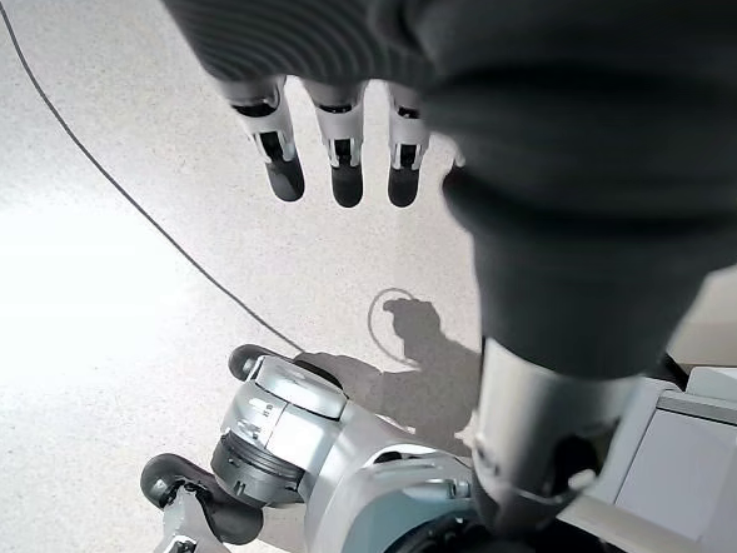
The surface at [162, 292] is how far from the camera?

56.5 cm

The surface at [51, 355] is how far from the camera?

51.6 cm

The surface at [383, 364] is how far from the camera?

73.9 cm

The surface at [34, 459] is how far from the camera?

49.1 cm

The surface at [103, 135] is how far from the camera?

57.1 cm

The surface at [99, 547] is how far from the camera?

49.1 cm

